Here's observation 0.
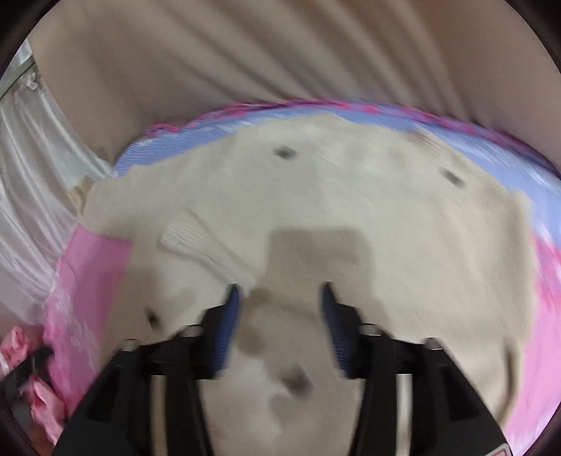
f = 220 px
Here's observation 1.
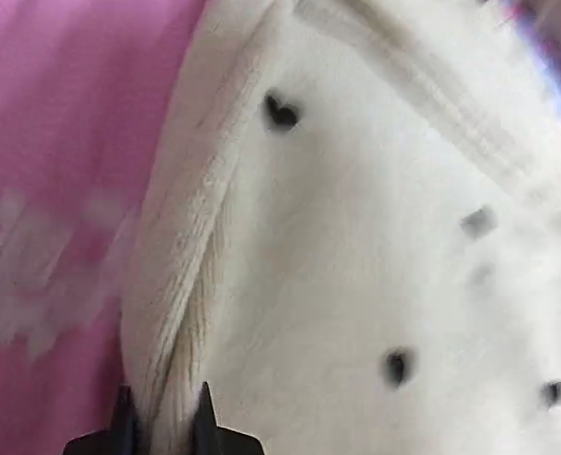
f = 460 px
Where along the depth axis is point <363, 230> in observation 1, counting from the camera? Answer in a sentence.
The estimated depth of point <363, 230> in observation 1 from the camera is 21.2 cm.
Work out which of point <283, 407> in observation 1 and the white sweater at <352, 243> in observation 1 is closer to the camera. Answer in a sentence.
Comparing point <283, 407> in observation 1 with the white sweater at <352, 243> in observation 1, the nearer to the camera is point <283, 407> in observation 1.
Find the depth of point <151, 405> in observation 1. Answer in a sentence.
The depth of point <151, 405> in observation 1 is 10.0 cm.
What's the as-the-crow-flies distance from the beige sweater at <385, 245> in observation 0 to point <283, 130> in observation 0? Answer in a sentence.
The distance from the beige sweater at <385, 245> in observation 0 to point <283, 130> in observation 0 is 19.6 cm.
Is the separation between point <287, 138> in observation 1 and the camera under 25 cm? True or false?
True
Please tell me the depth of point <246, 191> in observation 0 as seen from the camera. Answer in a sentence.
The camera depth at point <246, 191> in observation 0 is 24.0 cm.
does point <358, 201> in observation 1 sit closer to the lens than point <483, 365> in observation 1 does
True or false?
True
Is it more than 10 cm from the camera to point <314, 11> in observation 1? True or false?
True
